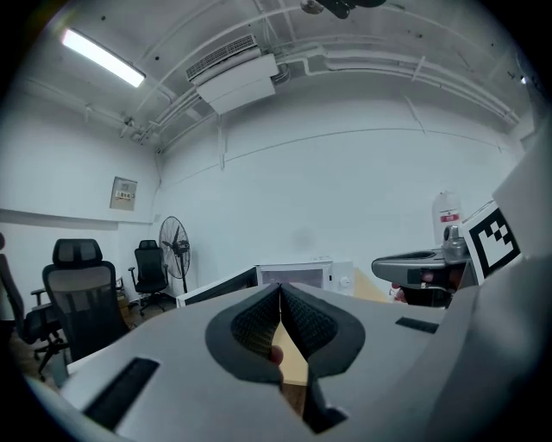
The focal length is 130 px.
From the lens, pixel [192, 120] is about 1.70 metres away.
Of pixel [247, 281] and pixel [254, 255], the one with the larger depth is pixel [254, 255].
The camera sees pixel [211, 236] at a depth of 1.54 metres.
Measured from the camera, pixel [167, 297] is 1.83 metres away.
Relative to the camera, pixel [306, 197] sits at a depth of 1.24 metres.
